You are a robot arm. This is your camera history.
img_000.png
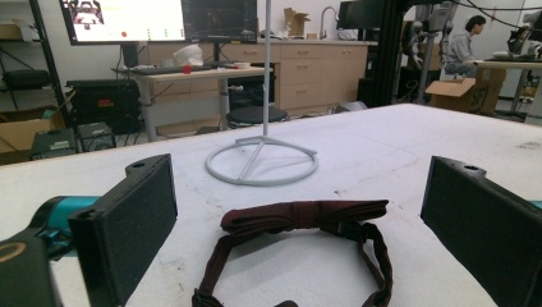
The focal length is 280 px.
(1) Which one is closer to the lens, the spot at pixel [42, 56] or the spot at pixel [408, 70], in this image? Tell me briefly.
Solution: It looks like the spot at pixel [42, 56] is nearer.
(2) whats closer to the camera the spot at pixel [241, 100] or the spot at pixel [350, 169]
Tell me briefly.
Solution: The spot at pixel [350, 169] is nearer.
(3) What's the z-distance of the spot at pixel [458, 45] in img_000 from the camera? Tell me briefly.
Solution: 2.99 m.
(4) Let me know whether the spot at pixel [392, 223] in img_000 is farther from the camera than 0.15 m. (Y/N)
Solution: Y
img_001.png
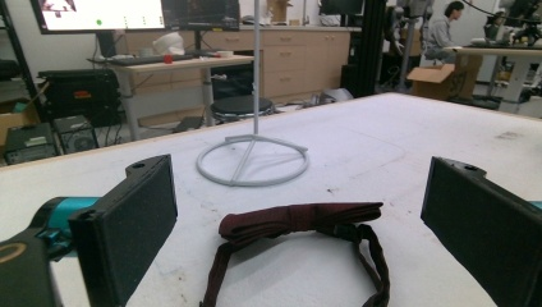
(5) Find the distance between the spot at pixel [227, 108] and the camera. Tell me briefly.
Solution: Maybe 1.30 m.
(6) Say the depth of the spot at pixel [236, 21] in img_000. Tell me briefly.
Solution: About 1.87 m from the camera.
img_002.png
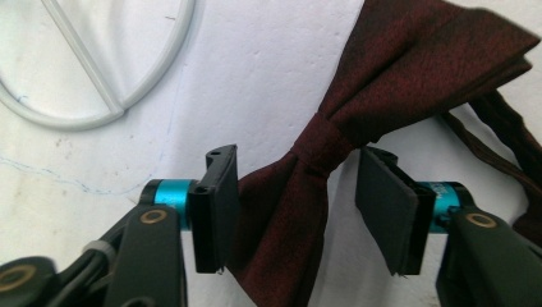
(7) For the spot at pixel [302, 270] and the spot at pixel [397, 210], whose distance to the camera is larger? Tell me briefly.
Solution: I think the spot at pixel [302, 270].
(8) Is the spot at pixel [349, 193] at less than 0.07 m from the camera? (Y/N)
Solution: N
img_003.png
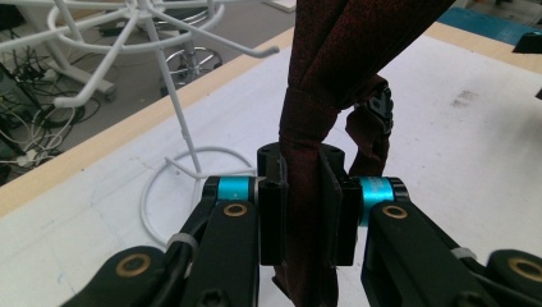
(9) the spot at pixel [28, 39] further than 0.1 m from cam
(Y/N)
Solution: Y
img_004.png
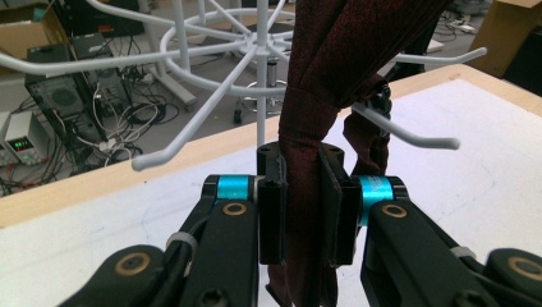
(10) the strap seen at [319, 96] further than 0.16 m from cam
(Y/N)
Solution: N
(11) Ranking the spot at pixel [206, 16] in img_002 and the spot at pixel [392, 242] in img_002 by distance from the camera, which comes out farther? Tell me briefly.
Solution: It would be the spot at pixel [206, 16] in img_002.
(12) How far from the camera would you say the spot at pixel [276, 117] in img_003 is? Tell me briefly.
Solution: Close to 0.40 m.
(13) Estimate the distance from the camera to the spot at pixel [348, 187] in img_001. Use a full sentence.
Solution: The spot at pixel [348, 187] in img_001 sits about 0.29 m away.
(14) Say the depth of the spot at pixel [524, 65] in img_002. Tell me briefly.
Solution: I'd estimate 0.07 m.
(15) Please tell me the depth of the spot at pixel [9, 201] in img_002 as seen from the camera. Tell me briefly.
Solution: Its depth is about 0.15 m.
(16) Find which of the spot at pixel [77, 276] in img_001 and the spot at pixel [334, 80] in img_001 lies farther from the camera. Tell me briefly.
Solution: The spot at pixel [334, 80] in img_001 is farther.
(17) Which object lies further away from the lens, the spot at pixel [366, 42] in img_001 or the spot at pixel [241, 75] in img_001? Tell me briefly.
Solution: It's the spot at pixel [241, 75] in img_001.
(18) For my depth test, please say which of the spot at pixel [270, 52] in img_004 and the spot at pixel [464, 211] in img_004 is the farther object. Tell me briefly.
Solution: It's the spot at pixel [464, 211] in img_004.
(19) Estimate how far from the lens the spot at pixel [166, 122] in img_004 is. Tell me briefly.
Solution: Maybe 1.51 m.
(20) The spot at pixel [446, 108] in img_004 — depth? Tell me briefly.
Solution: 0.46 m from the camera.
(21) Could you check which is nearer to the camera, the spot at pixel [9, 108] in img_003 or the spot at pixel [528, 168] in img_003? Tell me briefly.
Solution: Closer: the spot at pixel [528, 168] in img_003
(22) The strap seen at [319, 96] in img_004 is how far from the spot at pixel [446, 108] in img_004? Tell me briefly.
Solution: Estimated: 0.47 m.
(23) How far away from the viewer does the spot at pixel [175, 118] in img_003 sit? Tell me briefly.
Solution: Looks like 0.40 m.
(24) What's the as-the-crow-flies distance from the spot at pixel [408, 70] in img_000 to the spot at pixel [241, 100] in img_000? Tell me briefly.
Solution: Straight line: 2.13 m.
